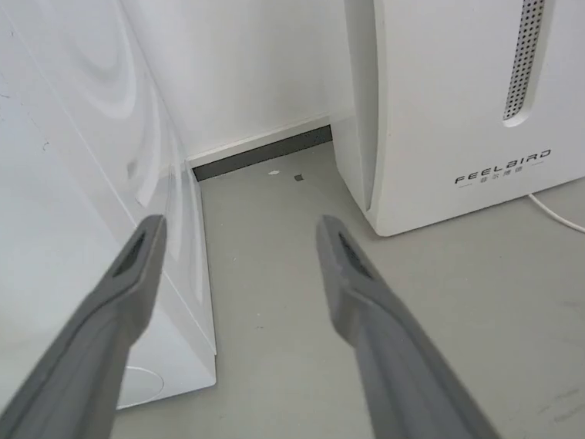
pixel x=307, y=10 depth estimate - 69.7 cm
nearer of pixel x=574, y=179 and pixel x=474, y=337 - pixel x=474, y=337
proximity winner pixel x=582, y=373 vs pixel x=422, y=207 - pixel x=582, y=373
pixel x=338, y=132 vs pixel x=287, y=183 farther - pixel x=287, y=183
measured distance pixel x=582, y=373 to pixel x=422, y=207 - 27.3 cm
